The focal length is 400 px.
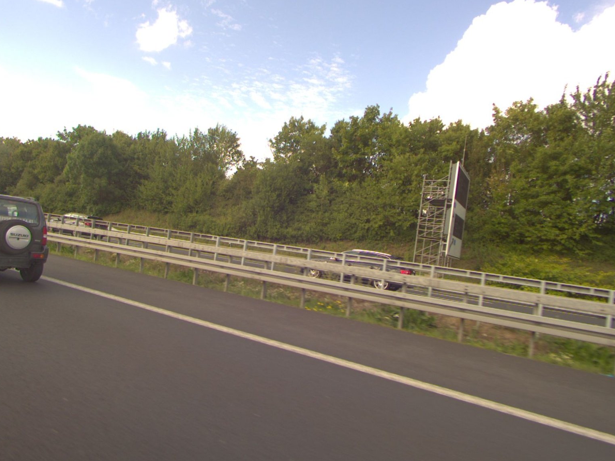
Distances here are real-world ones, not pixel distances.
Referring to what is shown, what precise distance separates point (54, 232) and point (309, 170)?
32782mm

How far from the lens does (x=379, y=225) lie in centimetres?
3174

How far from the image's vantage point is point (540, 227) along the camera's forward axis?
28449 mm

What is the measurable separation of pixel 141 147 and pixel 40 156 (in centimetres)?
2121

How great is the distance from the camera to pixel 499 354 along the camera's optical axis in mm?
7528

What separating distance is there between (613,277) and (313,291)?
74.0 ft

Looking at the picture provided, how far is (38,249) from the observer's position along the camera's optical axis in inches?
263

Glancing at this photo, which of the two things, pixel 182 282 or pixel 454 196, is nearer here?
pixel 182 282

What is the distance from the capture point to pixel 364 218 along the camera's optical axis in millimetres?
33848

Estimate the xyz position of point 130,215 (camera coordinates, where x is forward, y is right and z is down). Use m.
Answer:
(46.70, -21.45, -1.81)

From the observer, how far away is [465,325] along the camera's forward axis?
8944 mm

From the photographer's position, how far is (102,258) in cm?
1734

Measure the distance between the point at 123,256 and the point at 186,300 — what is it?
952cm

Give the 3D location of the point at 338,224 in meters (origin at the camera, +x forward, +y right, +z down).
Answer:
(34.15, 2.57, -0.50)

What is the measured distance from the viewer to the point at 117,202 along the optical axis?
48.0 metres

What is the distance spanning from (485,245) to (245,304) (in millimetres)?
26301

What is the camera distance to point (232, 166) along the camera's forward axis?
158ft

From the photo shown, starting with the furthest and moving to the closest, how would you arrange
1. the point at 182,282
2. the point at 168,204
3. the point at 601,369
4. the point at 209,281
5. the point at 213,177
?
the point at 168,204
the point at 213,177
the point at 209,281
the point at 182,282
the point at 601,369

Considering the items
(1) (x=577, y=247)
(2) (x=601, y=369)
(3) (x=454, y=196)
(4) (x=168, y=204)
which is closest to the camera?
(2) (x=601, y=369)

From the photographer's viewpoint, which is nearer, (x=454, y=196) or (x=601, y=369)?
(x=601, y=369)

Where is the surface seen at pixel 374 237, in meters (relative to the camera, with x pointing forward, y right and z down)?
(33.34, 5.50, 0.61)

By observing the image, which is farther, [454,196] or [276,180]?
[276,180]

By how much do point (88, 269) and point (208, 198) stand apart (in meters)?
32.4
